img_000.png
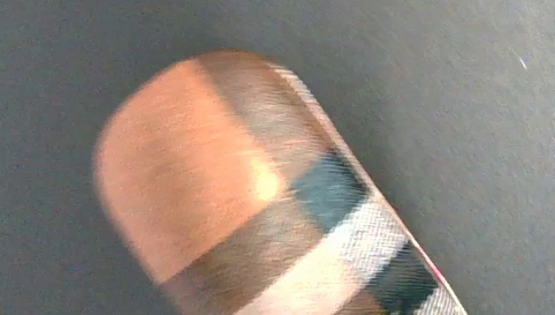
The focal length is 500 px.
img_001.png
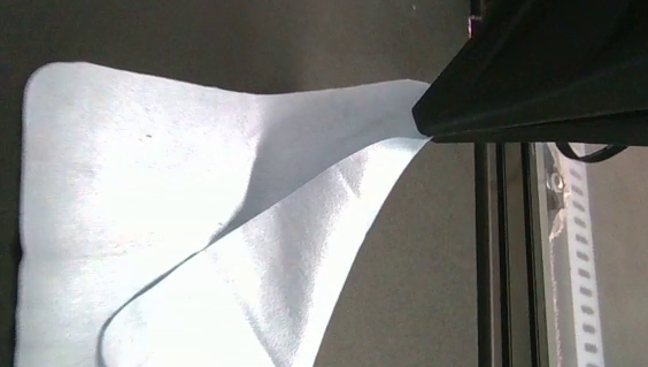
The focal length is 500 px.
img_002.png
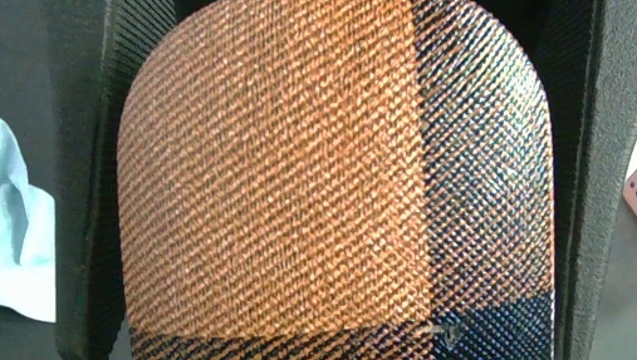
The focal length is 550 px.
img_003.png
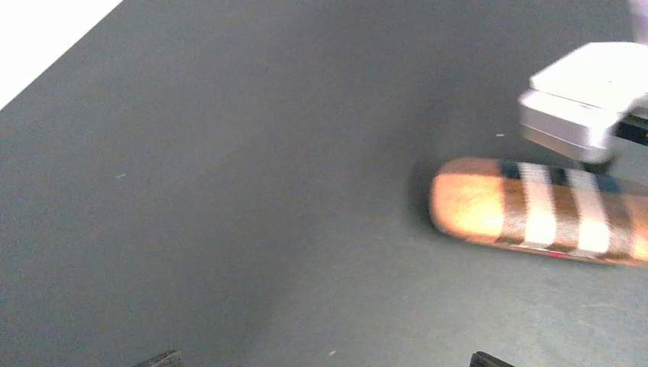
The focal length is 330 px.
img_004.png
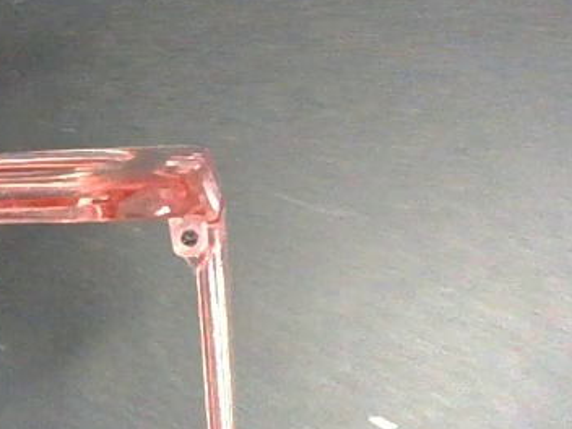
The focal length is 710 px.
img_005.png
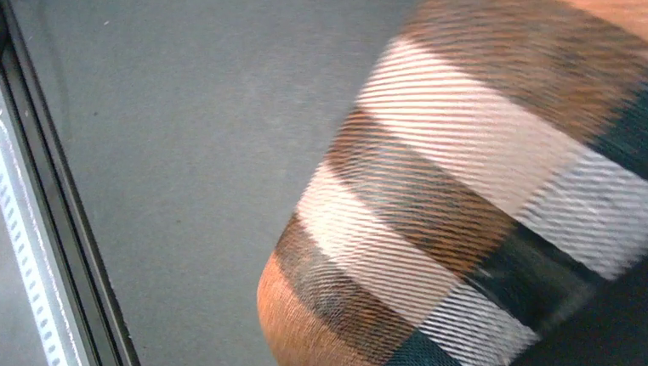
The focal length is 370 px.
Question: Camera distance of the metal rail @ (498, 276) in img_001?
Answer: 264 mm.

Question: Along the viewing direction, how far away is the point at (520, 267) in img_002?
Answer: 68 mm.

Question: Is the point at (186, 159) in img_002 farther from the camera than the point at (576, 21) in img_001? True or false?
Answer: False.

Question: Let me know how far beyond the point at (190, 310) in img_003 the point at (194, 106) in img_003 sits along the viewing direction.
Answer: 70 mm.

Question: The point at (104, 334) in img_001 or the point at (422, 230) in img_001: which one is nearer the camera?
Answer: The point at (104, 334) in img_001.

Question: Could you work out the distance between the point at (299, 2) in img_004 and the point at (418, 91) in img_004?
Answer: 32 mm.

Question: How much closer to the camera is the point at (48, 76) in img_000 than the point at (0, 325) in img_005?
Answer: 195 mm.

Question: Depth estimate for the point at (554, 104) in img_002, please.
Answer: 86 mm.

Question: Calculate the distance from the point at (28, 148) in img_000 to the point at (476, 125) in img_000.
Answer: 148 mm.

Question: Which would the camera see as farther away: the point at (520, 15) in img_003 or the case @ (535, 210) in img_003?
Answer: The point at (520, 15) in img_003.

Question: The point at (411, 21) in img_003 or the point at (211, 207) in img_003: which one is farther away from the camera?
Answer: The point at (411, 21) in img_003.

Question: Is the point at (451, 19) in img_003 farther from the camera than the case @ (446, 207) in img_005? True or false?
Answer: True.

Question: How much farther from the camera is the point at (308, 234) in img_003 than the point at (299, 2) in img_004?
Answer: 121 mm.

